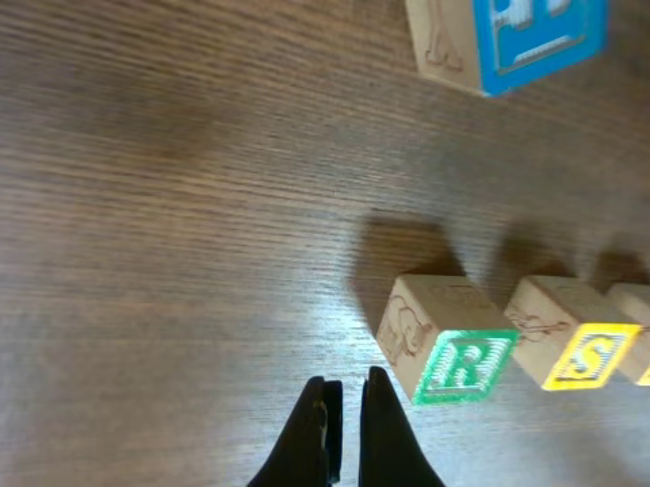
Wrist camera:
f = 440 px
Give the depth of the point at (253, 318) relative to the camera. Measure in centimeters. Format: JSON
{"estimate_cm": 14.2}
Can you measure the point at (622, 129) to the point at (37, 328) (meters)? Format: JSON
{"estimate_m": 0.196}
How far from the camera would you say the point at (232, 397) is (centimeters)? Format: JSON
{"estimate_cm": 15.5}
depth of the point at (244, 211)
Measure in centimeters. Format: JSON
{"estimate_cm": 12.5}
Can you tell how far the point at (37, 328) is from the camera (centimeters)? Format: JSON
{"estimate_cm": 12.4}
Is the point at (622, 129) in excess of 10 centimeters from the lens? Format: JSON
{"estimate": true}
